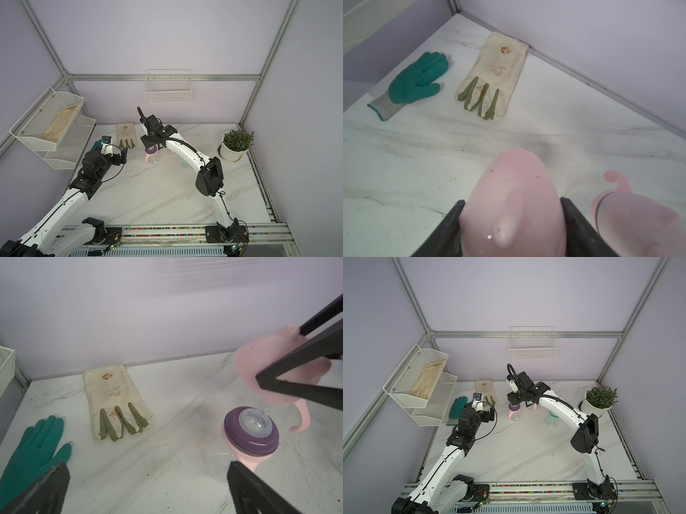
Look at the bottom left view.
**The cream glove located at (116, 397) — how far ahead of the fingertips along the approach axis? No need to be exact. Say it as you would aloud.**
thirty-one centimetres

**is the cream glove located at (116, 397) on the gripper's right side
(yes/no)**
no

